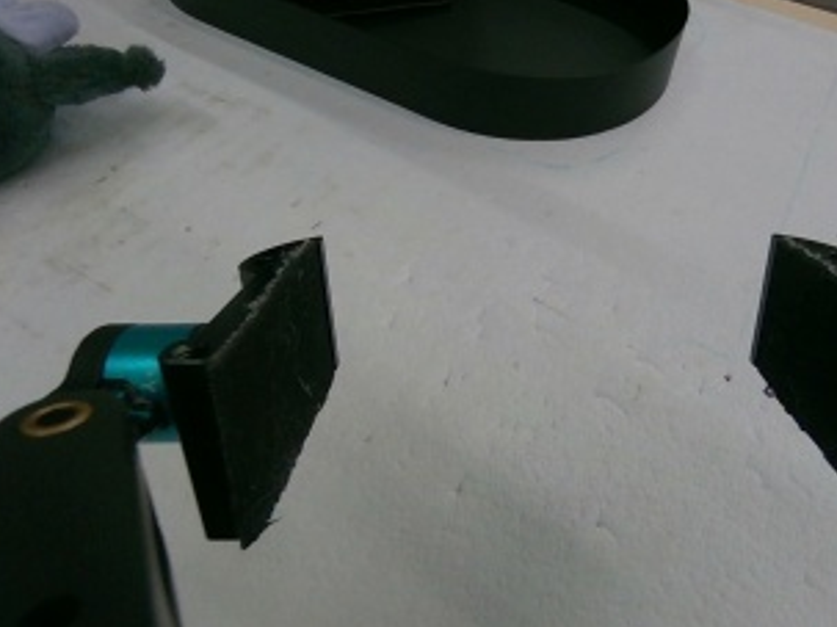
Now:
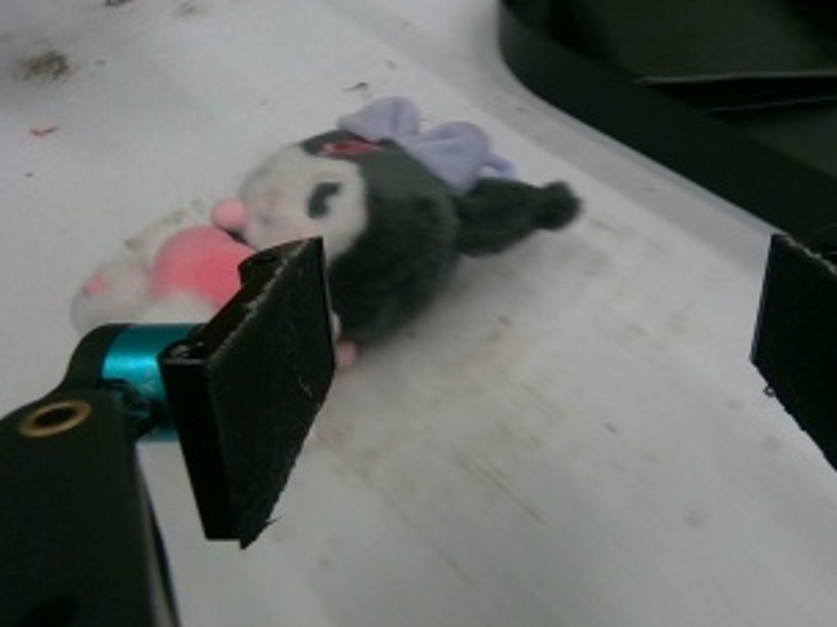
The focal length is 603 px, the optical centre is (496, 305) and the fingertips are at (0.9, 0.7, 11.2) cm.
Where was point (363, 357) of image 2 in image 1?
out of view
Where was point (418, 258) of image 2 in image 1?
out of view
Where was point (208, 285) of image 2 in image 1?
out of view
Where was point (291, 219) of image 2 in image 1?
out of view
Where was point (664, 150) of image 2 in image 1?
[285, 44]
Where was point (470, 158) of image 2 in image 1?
[47, 24]
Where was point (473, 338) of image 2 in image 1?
[82, 181]
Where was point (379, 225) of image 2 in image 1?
out of view
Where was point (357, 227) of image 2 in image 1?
out of view
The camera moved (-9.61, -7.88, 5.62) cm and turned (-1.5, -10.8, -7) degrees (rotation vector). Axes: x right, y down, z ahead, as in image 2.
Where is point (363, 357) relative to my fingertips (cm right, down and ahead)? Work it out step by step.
In image 1: out of view, so can't triangulate
Depth by eye ≈ 18.7 cm
Right of the camera = (x − centre x) × depth / focal length = (363 − 496) × 18.7 / 603 = -4.1 cm
Down from the camera = (y − centre y) × depth / focal length = (357 − 305) × 18.7 / 603 = 1.6 cm
Offset = (right, down, depth) − fingertips = (-4.1, 1.6, 18.7) − (0.9, 0.7, 11.2) = (-5.0, 0.9, 7.5) cm
Between the fingers? no
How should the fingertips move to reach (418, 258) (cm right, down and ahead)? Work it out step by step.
In image 1: out of view, so can't triangulate
Depth by eye ≈ 16.3 cm
Right of the camera = (x − centre x) × depth / focal length = (418 − 496) × 16.3 / 603 = -2.1 cm
Down from the camera = (y − centre y) × depth / focal length = (258 − 305) × 16.3 / 603 = -1.3 cm
Offset = (right, down, depth) − fingertips = (-2.1, -1.3, 16.3) − (0.9, 0.7, 11.2) = (-3.0, -2.0, 5.1) cm
Between the fingers? no
